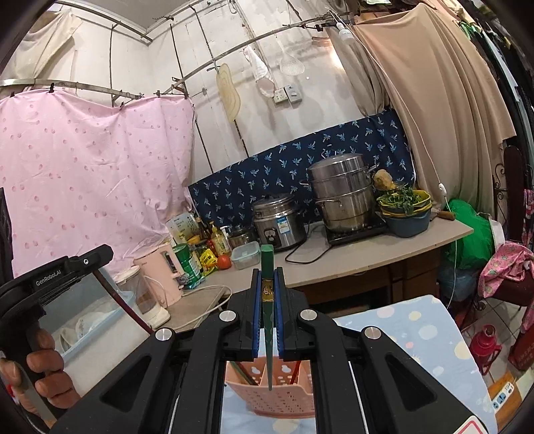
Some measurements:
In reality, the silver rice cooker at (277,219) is 24 centimeters wide.
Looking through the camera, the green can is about 94 centimeters away.
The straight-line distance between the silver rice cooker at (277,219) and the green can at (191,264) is 47 centimeters.
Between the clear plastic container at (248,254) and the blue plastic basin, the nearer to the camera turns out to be the blue plastic basin.
